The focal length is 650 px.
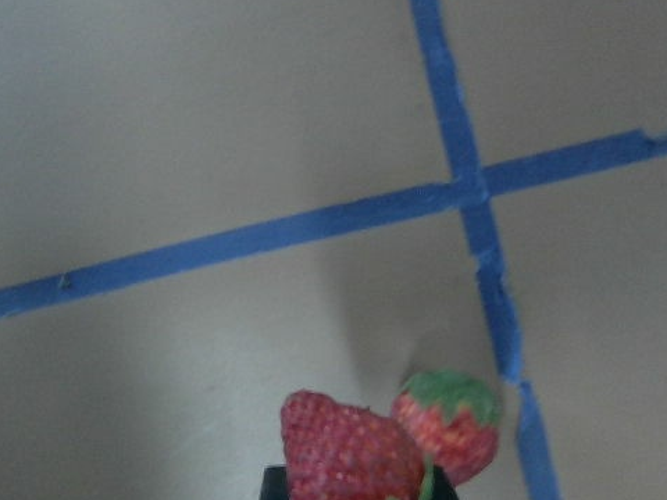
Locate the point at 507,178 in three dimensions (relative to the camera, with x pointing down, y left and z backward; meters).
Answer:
(-0.022, -0.054, -0.205)

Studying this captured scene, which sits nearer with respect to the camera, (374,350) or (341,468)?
(341,468)

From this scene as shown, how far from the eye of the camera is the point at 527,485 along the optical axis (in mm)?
205

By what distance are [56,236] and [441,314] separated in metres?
0.131

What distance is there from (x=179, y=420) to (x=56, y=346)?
0.164ft

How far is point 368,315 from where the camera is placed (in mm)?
208

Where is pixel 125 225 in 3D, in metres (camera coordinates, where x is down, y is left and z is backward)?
(-0.008, 0.070, -0.214)

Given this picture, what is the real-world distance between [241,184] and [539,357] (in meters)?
0.110

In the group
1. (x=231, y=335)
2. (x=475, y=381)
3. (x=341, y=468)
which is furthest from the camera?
(x=231, y=335)

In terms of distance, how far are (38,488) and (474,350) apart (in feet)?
0.514

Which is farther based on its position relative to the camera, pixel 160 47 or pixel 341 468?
pixel 160 47

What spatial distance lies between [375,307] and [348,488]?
0.271 feet

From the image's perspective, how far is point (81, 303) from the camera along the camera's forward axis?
0.709ft

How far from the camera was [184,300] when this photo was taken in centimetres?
21.3

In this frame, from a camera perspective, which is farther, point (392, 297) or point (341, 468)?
point (392, 297)

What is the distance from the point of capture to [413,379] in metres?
0.195

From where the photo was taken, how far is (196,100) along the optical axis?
21.2 cm

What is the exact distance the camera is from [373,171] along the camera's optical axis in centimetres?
20.8

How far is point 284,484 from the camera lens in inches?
5.71

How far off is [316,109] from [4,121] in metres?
0.107

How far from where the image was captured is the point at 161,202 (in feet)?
0.700

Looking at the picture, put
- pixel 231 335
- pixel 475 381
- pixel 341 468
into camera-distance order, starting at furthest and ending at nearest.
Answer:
pixel 231 335
pixel 475 381
pixel 341 468

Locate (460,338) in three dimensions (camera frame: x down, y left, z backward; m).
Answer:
(0.028, -0.040, -0.206)
